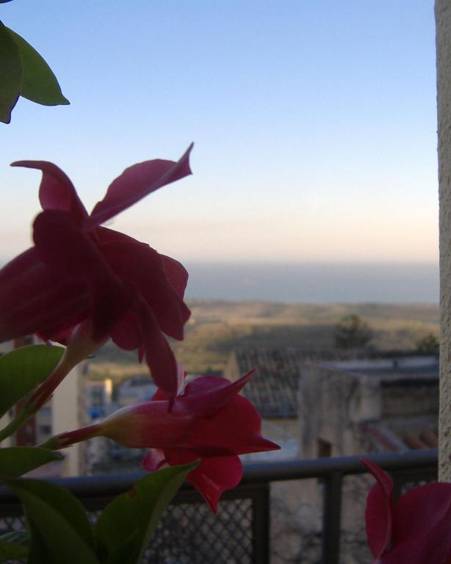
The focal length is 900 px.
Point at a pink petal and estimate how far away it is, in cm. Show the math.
Pixel: (81, 267)
Edge pixels: (42, 213), (118, 319)
Size in the image = sqrt((118 - 42)^2 + (319 - 213)^2) = 130 px
Real size: about 3.2 cm
Depth = focal length * real size / size in the image = 900 * 3.2 / 130 = 22.2 cm
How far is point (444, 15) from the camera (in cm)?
41.9
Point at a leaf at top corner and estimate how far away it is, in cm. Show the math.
Pixel: (37, 76)
Edge pixels: (6, 28), (53, 105)
Size in the image = sqrt((53 - 6)^2 + (105 - 28)^2) = 90 px
Real size: about 3.2 cm
Depth = focal length * real size / size in the image = 900 * 3.2 / 90 = 32.0 cm
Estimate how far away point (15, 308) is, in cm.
23.4
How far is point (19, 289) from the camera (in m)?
0.234
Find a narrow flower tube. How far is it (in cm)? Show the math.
Pixel: (186, 432)
Edge pixels: (43, 443), (277, 446)
Size in the image = sqrt((277 - 43)^2 + (446 - 443)^2) = 234 px
Real size: about 6.7 cm
Depth = focal length * real size / size in the image = 900 * 6.7 / 234 = 25.8 cm
